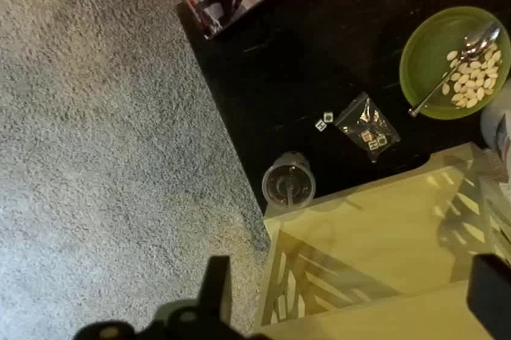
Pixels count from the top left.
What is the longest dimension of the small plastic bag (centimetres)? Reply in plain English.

It measures roughly 11.4 cm.

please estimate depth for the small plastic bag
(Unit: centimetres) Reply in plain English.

It's roughly 85.3 cm from the lens.

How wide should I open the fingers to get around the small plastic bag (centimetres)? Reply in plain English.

My estimate is 7.2 cm.

